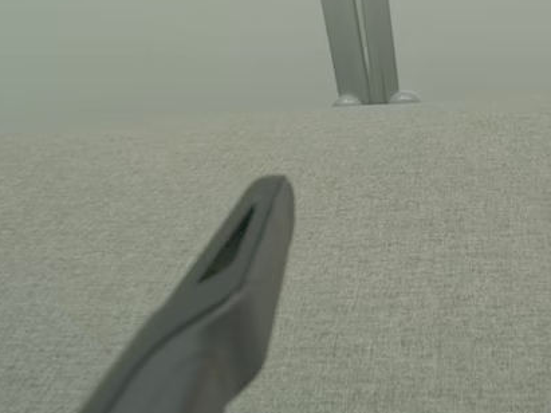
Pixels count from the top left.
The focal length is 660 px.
Could you estimate how far the spot at (102, 346) is from the camera? A rough figure will do. Answer: The depth of the spot at (102, 346) is 31 centimetres.
Is the gap between the camera and the spot at (437, 197) smaller than 20 centimetres? Yes or no? Answer: no
Report the depth value at the spot at (197, 207). A rough figure will do. Answer: By my estimate, the spot at (197, 207) is 38 centimetres from the camera.
